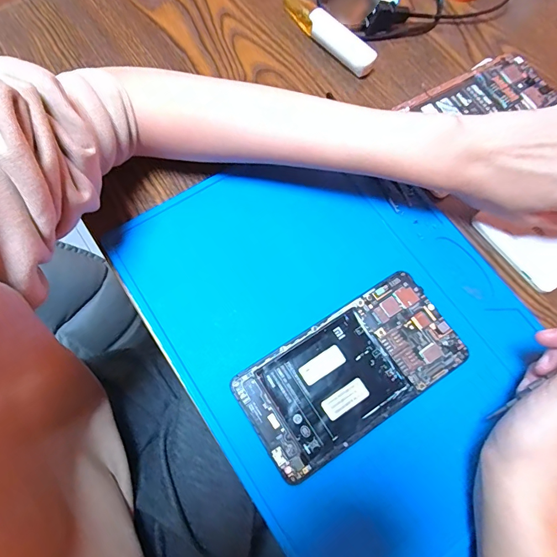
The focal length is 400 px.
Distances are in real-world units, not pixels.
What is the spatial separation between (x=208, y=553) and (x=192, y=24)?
0.513 meters

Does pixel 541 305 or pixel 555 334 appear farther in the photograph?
pixel 541 305

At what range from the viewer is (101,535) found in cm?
33.7

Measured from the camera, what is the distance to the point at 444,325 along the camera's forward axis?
0.286m

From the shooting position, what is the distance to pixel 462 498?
260 mm

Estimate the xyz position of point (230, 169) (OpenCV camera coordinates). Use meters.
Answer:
(-0.038, -0.084, 0.308)

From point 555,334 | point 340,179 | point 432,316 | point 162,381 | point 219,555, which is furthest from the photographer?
point 162,381

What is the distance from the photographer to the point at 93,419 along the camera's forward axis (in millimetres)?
391

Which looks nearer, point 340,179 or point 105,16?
point 340,179

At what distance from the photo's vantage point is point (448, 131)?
0.265 meters

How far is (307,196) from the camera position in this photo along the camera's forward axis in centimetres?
31.5

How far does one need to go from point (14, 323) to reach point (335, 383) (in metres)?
0.191

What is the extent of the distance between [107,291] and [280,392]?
0.430 meters

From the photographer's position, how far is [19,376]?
0.231 m

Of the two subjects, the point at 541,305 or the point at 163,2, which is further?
the point at 163,2

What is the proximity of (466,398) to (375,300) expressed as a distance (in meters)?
0.088

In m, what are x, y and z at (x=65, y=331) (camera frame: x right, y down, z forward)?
(-0.311, 0.078, 0.565)

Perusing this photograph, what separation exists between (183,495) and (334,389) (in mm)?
237

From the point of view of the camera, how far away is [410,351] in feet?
0.911

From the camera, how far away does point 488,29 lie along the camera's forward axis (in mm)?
396

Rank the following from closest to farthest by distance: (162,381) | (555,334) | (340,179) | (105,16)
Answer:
(555,334), (340,179), (105,16), (162,381)

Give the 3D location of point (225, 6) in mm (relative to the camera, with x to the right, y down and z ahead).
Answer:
(-50, -256, 371)

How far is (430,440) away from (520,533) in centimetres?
6.6
